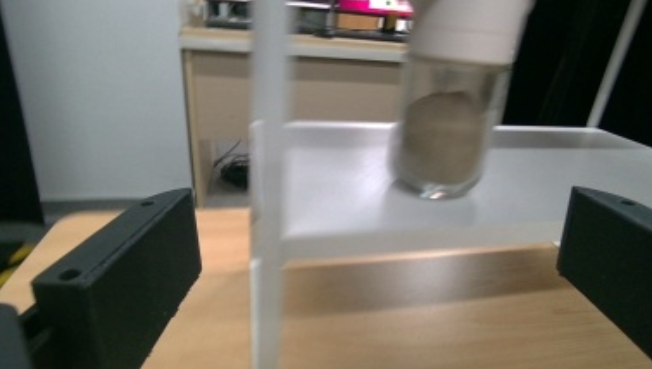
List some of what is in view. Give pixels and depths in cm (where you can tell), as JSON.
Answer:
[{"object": "post", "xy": [268, 178]}, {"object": "jar", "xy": [449, 126], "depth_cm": 21.3}]

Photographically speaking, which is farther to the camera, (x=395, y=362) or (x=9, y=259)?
(x=9, y=259)

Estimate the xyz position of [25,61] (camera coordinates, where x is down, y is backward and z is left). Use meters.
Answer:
(-0.395, -1.210, 0.962)

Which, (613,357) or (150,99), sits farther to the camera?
(150,99)

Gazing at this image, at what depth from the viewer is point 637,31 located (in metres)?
1.17

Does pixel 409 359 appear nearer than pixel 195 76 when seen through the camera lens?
Yes

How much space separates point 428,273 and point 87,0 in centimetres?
134.1

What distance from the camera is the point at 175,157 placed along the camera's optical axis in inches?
56.88

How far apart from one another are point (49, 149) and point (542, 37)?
5.851 feet

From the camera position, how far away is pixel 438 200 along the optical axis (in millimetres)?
219

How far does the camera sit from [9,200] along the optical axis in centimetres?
114.4

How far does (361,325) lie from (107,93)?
1332 mm

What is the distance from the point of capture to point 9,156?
1.09m

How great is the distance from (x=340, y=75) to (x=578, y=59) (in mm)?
828

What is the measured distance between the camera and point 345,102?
1.50 meters

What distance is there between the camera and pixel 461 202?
0.720ft

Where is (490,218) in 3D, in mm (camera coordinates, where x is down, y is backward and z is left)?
(18, -202, -90)

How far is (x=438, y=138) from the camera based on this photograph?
0.22 m
